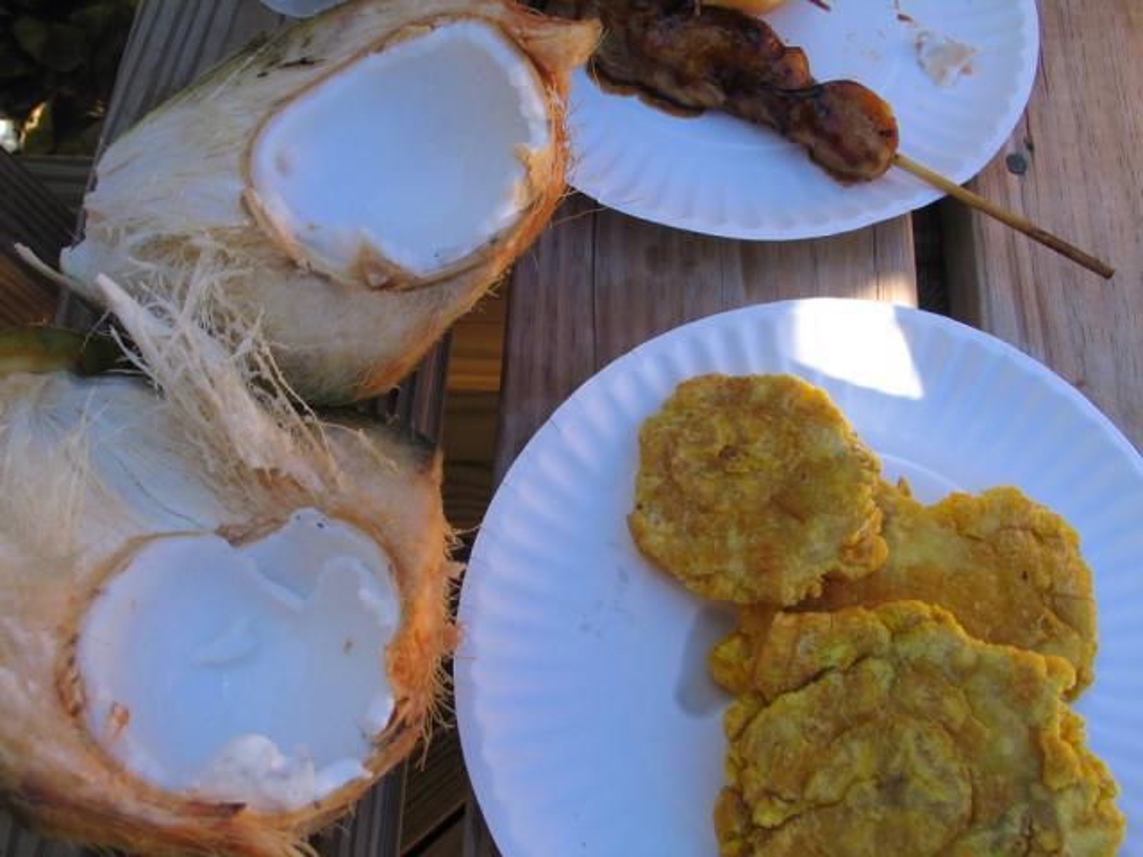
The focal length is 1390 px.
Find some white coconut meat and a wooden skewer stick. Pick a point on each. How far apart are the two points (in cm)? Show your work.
White coconut meat: at (245, 663), depth ≈ 38.0 cm
Wooden skewer stick: at (1006, 216), depth ≈ 51.8 cm
Offset in the image plane ≈ 28.9 cm
Depth offset = 51.8 - 38.0 = 13.8 cm
Total distance = sqrt(offset in the image plane^2 + depth offset^2) = sqrt(28.9^2 + 13.8^2) = 32.0 cm
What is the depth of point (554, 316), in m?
0.522
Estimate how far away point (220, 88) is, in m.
0.414
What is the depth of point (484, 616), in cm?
44.8
